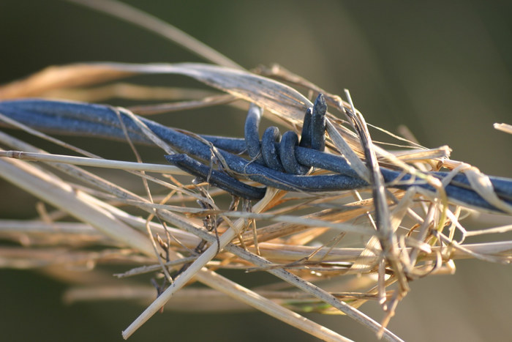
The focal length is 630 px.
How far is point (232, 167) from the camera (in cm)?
8.0
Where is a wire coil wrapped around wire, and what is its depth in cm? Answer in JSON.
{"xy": [286, 143], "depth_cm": 7.7}
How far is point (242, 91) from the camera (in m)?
0.093
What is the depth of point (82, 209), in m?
0.093
